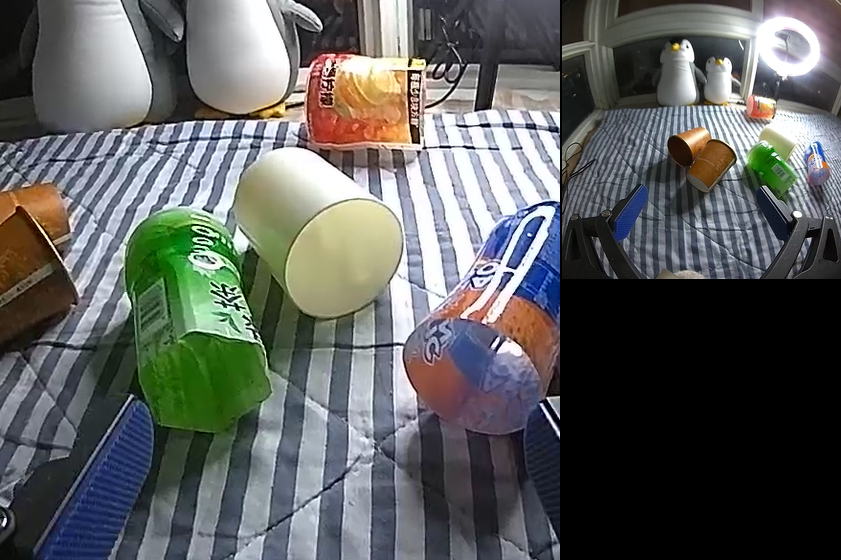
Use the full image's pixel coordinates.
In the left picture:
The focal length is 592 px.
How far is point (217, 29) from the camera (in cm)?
59.6
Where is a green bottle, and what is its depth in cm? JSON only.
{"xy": [195, 324], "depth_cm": 24.9}
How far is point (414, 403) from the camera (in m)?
0.28
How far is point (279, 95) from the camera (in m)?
0.65
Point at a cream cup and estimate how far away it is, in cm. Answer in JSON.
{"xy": [320, 229], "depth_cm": 31.0}
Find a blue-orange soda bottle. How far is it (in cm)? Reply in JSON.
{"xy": [502, 320], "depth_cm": 23.8}
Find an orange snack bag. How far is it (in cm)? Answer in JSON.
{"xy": [368, 104], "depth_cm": 48.2}
